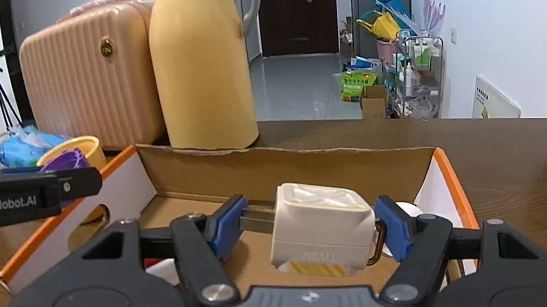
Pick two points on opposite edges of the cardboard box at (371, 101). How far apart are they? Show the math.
True size ≈ 18.1 cm
Edge pixels: (359, 102), (386, 101)
Apparent size = √((386 − 359)² + (102 − 101)²) = 27 px
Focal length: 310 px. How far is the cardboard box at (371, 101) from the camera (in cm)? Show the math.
Depth = focal length × true size / apparent size = 310 × 18.1 / 27 = 207.8 cm
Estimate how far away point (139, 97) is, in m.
0.404
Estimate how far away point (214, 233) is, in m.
0.092
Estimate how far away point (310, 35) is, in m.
4.492
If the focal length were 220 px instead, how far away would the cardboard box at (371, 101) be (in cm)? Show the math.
Depth = focal length × true size / apparent size = 220 × 18.1 / 27 = 147.5 cm
